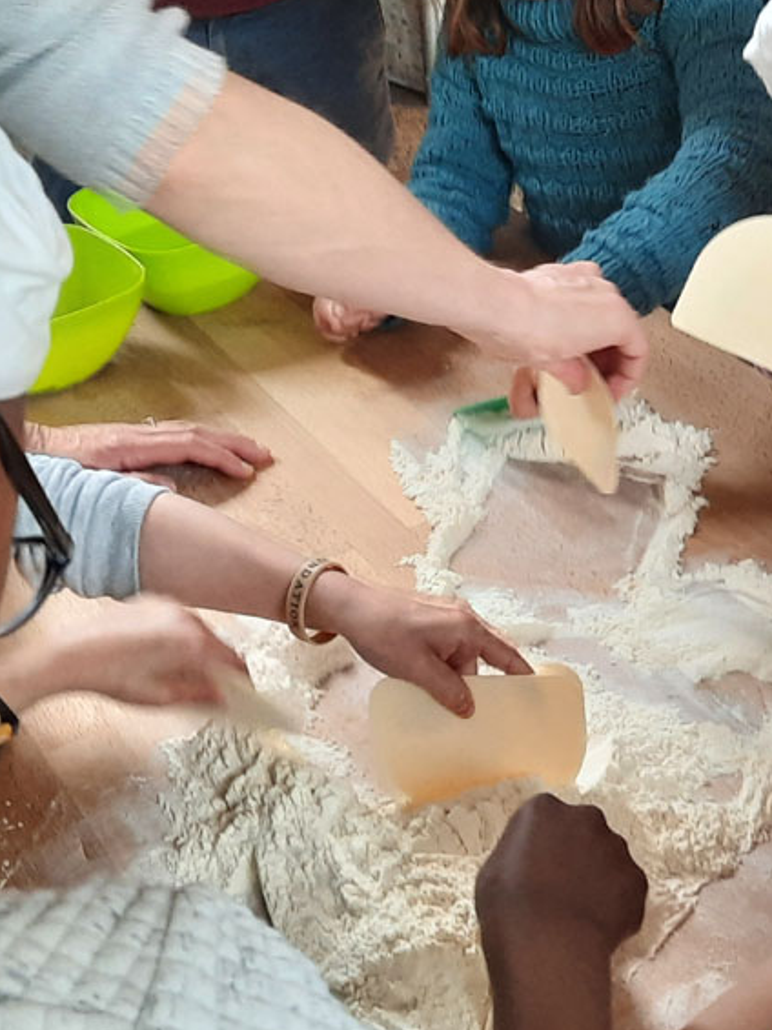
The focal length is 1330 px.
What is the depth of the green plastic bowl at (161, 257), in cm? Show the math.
Edges: (70, 196), (244, 296)
True size ~ 20.6 cm
Size in pixels = sqrt((244 - 70)**2 + (296 - 196)**2) = 201 px
Distance = focal length * true size / size in pixels = 1330 * 20.6 / 201 = 136.3 cm
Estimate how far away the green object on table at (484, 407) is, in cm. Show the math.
Edges: (453, 414), (509, 405)
True size ~ 5.1 cm
Size in pixels = sqrt((509 - 453)**2 + (414 - 405)**2) = 57 px
Distance = focal length * true size / size in pixels = 1330 * 5.1 / 57 = 119.0 cm
